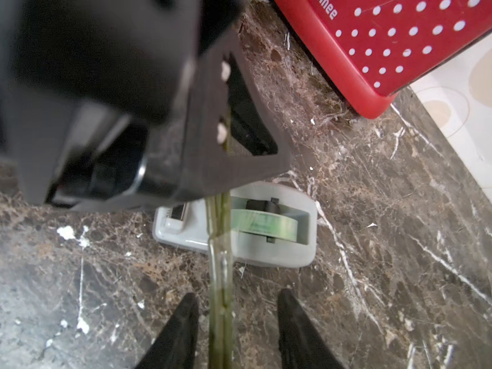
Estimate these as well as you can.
Query: The tape, left or right of the fingertips, and how much?
Result: 0.4 inches right
Query: How far is the tape displaced vertically from the end effector's aim, in the end effector frame?
Result: 0.4 inches up
Query: how far in front of the tool tip is the tape, along the approach
A) 8.8 inches
B) 2.9 inches
C) 5.1 inches
D) 1.7 inches
Result: D)
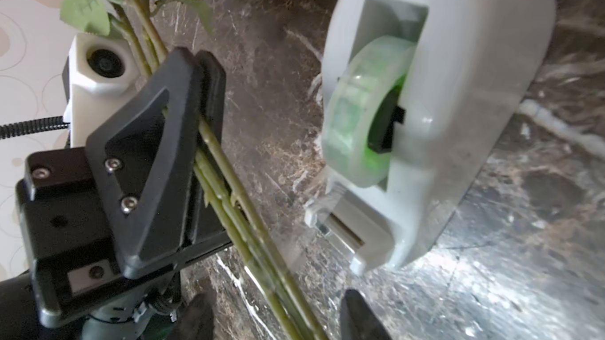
Query: The pale green roll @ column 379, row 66, left or right of the fingertips, and how much?
A) 1.3 inches left
B) 1.3 inches right
Result: B)
Query: How far is the pale green roll displaced vertically from the end effector's aim, in the end effector frame?
A) 2.5 inches up
B) 2.5 inches down
Result: A)
Query: how far in front of the tool tip is the pale green roll, along the approach
A) 1.2 inches
B) 2.5 inches
C) 5.1 inches
D) 10.5 inches
Result: A)
